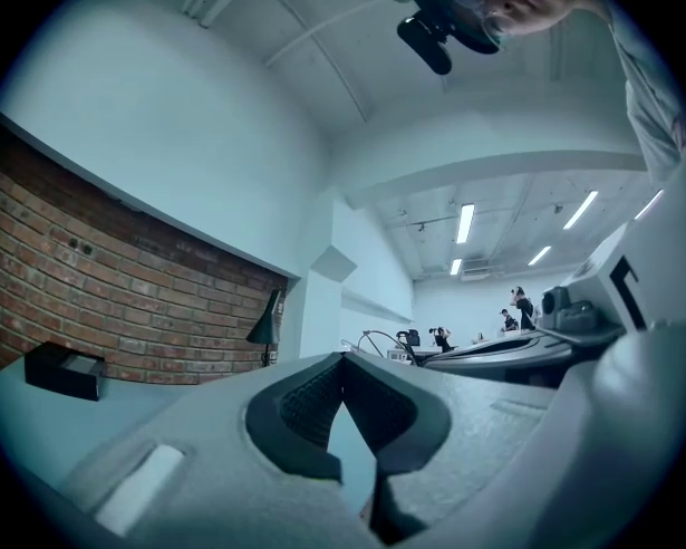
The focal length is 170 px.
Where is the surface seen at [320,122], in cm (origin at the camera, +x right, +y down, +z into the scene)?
(-24.7, -165.0, 143.9)

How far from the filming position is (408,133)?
1.135m

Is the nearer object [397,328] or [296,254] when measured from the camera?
[296,254]

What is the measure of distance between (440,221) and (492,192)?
1.102 metres

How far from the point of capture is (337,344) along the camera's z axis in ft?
4.060

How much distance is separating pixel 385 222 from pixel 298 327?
2.654 m

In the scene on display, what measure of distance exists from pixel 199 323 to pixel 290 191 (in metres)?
0.963

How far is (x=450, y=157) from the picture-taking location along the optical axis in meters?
0.905

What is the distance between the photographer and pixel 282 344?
3.289 ft

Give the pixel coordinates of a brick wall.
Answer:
(124, 288)

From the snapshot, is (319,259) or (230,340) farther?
(319,259)

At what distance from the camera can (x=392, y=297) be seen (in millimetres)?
2896

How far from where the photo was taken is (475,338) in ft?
14.050

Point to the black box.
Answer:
[65, 371]

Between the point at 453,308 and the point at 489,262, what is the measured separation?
188.1 centimetres

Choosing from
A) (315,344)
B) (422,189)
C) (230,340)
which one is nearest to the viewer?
(230,340)

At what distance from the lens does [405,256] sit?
4256mm

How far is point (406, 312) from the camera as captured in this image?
3.977 meters

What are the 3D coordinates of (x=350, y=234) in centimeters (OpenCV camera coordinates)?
(6.1, -31.5, 130.8)
